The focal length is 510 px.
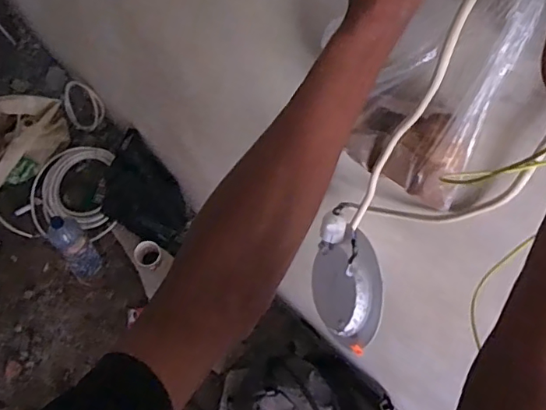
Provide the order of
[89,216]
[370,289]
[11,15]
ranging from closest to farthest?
[370,289] < [89,216] < [11,15]

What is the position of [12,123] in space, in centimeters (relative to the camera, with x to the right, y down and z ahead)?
(-82.8, -26.0, 158.3)

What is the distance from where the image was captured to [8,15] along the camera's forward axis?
5.839 feet

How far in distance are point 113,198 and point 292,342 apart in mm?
704

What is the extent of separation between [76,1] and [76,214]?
2.744 ft

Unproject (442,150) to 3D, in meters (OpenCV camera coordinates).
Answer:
(0.157, -0.051, 0.476)

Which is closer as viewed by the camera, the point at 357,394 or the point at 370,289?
the point at 370,289

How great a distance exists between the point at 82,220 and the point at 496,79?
1.374 m

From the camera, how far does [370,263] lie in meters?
0.710

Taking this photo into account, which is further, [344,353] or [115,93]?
[115,93]

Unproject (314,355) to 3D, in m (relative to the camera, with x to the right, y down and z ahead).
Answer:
(0.098, 0.357, 1.273)

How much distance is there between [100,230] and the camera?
1571 mm

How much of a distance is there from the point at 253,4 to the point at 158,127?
31.84 inches

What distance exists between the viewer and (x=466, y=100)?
1.419 feet

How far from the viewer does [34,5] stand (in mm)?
1795

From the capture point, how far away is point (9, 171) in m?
1.506

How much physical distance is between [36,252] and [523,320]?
1.474m

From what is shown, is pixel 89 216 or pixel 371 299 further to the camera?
pixel 89 216

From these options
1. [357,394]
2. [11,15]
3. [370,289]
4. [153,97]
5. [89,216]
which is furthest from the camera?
[11,15]

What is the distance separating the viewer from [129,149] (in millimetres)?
1562

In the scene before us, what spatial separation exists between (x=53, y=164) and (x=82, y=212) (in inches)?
8.05

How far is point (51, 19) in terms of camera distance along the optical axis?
1.819 metres

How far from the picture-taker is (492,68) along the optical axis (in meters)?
0.398
